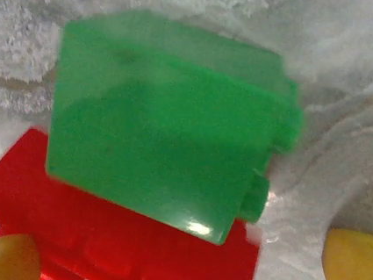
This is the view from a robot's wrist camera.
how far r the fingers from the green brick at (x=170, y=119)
Approximately 4.8 cm.

